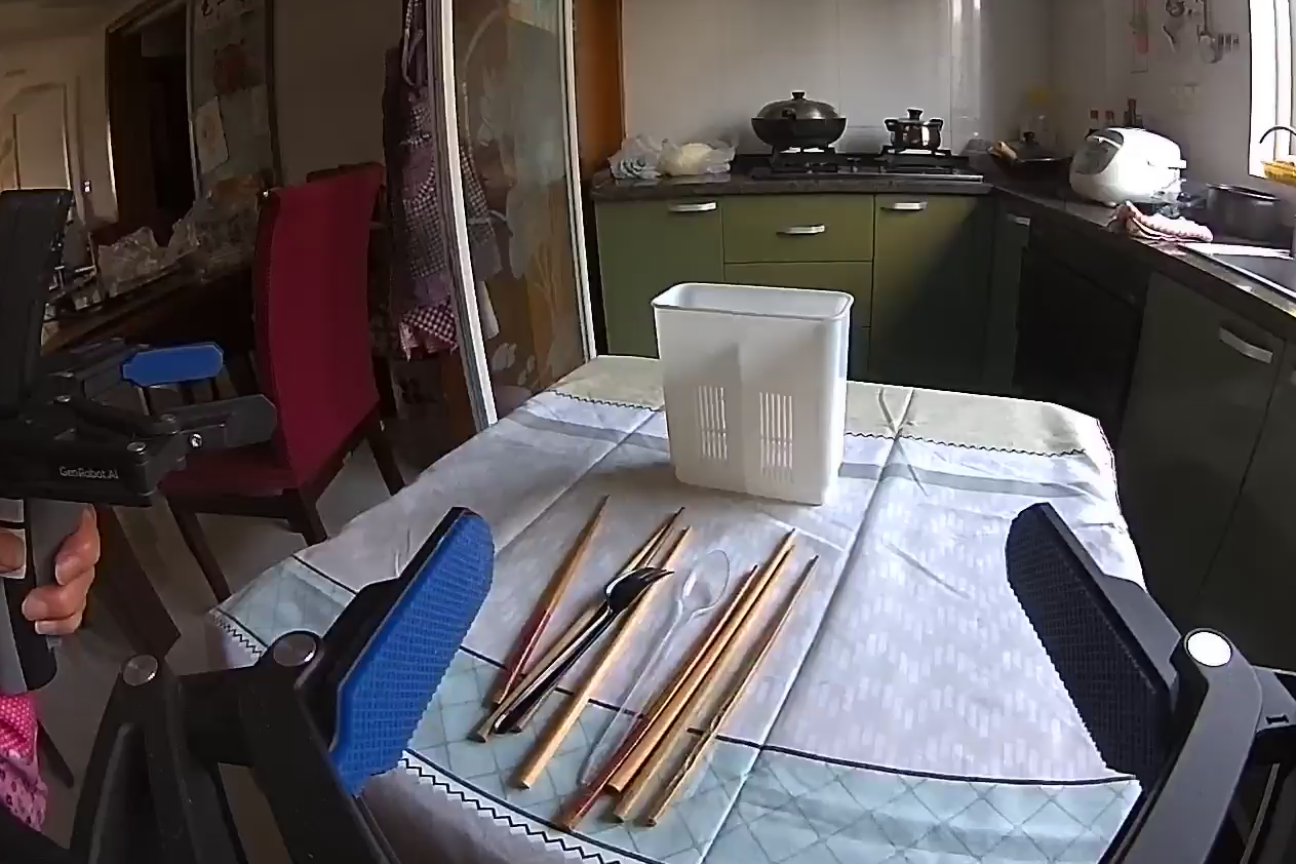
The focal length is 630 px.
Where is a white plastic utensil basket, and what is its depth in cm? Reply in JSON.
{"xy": [755, 362], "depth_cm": 44.8}
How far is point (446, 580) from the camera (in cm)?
9.3
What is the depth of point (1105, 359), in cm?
120.3
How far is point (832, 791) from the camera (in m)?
0.248
